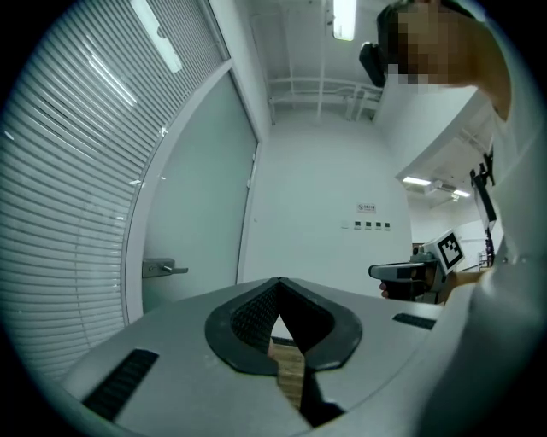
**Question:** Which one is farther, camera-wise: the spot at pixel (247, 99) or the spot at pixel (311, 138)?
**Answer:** the spot at pixel (311, 138)

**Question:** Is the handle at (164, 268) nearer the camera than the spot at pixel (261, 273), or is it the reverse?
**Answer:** the handle at (164, 268)

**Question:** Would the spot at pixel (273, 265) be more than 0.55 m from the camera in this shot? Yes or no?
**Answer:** yes

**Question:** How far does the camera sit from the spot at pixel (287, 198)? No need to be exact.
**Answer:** 1.5 m

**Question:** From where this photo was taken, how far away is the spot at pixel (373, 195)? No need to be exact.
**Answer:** 1.3 m

